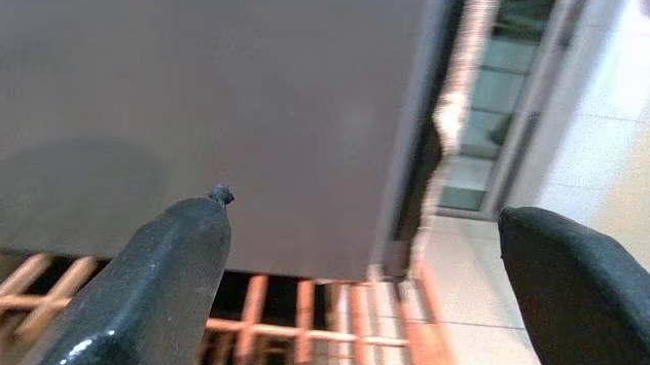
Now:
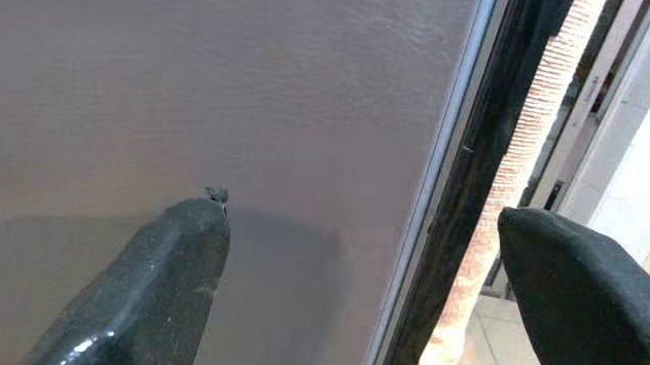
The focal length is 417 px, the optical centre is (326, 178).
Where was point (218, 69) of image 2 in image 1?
out of view
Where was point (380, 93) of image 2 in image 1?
out of view
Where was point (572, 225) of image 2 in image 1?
on the gripper
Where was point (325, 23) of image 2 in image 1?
out of view
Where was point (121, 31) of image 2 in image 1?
out of view
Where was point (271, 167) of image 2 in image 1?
out of view
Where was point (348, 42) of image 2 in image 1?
out of view
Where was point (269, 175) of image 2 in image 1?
out of view
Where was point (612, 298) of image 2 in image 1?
on the gripper
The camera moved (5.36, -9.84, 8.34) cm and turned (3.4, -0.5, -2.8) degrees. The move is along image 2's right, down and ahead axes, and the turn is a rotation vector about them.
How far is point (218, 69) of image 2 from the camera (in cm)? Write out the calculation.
Same point in image 1: out of view, so can't triangulate
Depth: about 14.3 cm
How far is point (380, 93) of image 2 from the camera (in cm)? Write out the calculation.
Same point in image 1: out of view, so can't triangulate
Depth: about 14.7 cm
